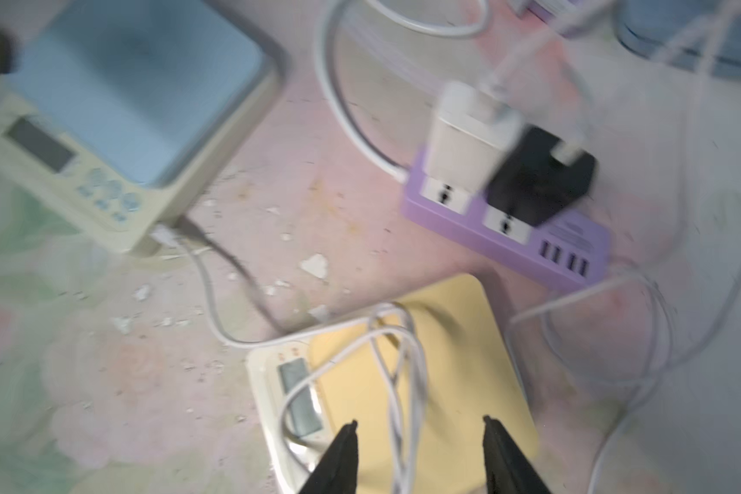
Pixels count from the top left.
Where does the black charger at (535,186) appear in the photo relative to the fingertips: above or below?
above
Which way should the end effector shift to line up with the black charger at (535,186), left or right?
right
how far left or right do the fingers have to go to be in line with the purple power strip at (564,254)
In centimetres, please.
11.0 centimetres right
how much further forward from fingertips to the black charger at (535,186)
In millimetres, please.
121 millimetres
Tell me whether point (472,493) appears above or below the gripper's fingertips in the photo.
below
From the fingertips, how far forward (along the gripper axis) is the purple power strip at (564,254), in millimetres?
138 millimetres
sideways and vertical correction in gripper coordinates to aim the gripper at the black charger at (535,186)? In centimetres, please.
7.4 centimetres right, 5.0 centimetres up
